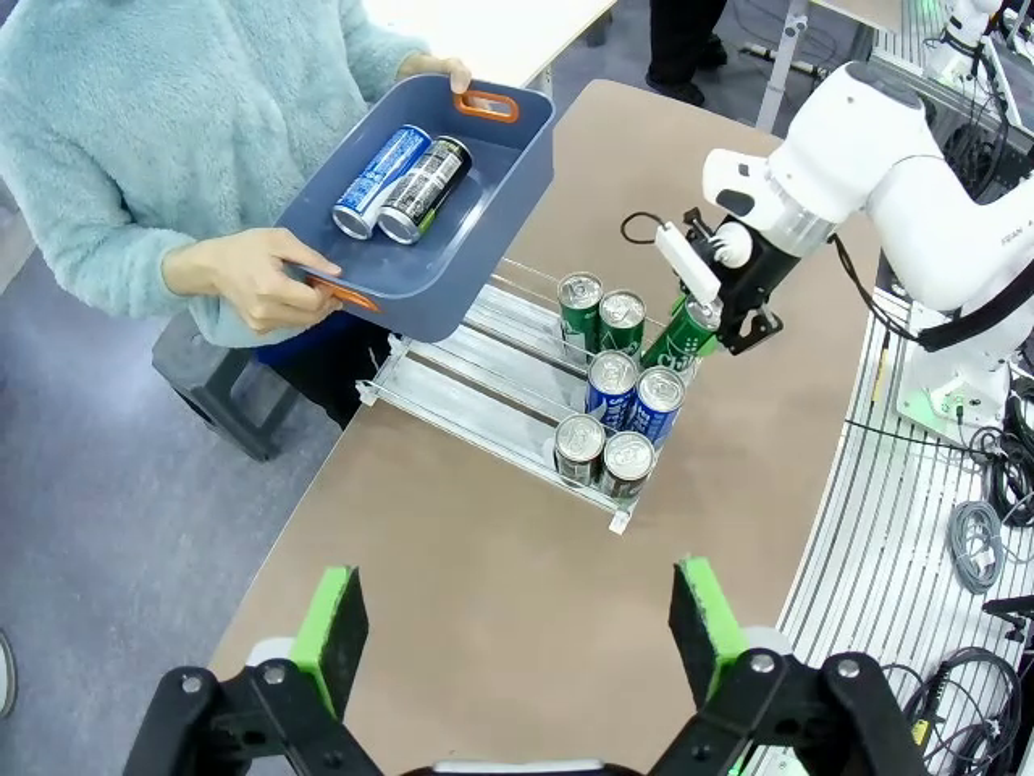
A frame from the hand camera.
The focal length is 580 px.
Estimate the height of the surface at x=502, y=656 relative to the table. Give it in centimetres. 0.0 cm
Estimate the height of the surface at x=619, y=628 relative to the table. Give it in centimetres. 0.0 cm
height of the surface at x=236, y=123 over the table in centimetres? 33.9 cm
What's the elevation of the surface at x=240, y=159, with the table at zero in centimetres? 30.0 cm
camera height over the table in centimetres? 68.7 cm
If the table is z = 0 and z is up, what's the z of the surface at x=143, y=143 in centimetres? 38.5 cm
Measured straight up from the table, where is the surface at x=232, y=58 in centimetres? 39.8 cm
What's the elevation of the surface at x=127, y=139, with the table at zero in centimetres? 40.0 cm
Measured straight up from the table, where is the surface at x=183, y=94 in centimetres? 40.2 cm
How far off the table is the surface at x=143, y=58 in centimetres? 45.8 cm
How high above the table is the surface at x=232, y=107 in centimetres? 35.7 cm
